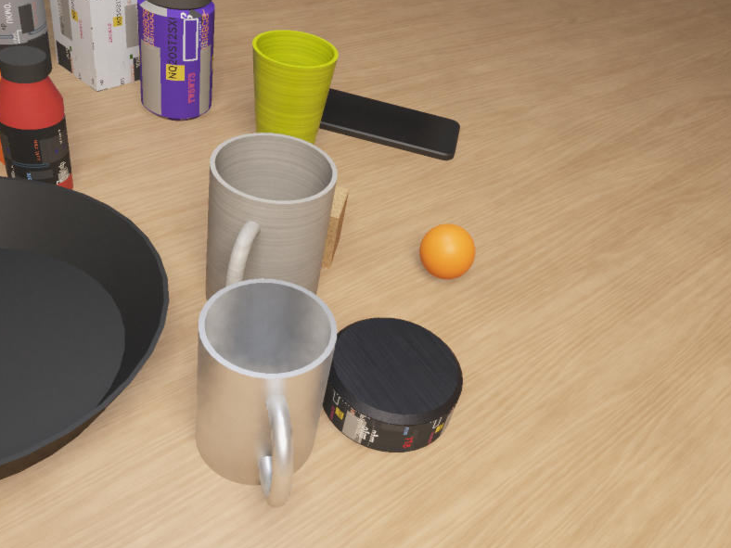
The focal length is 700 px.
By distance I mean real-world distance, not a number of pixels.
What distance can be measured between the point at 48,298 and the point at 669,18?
1.089 meters

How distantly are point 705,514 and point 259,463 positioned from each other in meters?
0.270

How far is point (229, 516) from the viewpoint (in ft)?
1.201

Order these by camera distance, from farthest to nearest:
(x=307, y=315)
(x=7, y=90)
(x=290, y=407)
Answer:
1. (x=7, y=90)
2. (x=307, y=315)
3. (x=290, y=407)

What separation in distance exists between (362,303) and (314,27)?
493mm

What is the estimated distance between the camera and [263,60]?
1.802 feet

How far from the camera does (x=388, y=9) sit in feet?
3.144

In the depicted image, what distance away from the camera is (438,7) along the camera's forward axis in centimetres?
99.8

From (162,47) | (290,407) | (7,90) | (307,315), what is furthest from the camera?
(162,47)

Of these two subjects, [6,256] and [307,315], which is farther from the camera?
[6,256]

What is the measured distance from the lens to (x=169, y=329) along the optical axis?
0.456 meters

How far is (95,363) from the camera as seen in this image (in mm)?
420

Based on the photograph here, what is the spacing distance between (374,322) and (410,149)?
281mm

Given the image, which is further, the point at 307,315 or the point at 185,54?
the point at 185,54

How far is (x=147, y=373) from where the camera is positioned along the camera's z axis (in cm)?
42.6

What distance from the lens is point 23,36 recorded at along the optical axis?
624mm

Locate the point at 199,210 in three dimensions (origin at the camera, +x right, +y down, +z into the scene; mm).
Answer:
(-132, -50, 554)

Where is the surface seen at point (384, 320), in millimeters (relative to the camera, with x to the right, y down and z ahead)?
(12, 30, 447)

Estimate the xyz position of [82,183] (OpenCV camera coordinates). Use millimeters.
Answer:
(-226, -72, 555)

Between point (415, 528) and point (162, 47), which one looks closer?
point (415, 528)

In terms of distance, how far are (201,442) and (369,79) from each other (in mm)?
520

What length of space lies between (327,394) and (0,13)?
457 millimetres

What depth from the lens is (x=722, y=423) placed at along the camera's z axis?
479 mm
